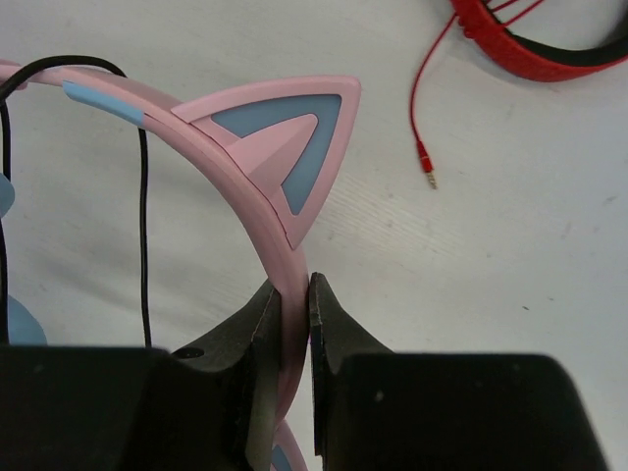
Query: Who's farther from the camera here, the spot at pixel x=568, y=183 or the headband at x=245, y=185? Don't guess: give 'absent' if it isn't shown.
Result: The spot at pixel x=568, y=183.
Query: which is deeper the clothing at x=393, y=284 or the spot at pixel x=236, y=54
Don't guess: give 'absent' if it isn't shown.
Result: absent
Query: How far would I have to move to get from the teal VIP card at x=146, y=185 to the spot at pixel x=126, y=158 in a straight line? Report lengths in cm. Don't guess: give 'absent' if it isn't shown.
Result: absent
